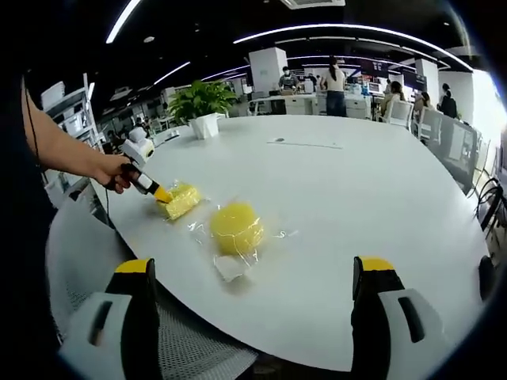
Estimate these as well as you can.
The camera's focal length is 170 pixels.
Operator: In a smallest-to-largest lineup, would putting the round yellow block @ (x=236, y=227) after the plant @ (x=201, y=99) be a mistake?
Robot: yes
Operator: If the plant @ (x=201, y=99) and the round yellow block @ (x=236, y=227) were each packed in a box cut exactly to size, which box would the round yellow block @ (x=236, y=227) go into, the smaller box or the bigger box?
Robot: the smaller box
